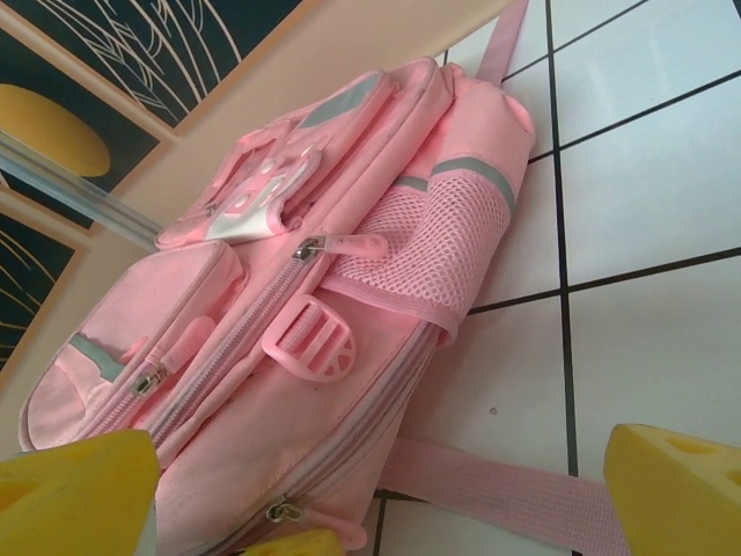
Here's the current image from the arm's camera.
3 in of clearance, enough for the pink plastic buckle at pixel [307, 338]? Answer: yep
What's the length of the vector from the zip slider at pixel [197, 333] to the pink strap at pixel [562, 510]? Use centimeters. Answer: roughly 17.9 cm
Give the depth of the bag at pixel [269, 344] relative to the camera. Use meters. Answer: roughly 0.201 m
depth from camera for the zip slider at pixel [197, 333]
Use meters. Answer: roughly 0.223 m
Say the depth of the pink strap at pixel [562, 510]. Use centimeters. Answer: roughly 18.1 cm
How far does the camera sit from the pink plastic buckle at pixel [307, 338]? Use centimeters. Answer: roughly 20.8 cm
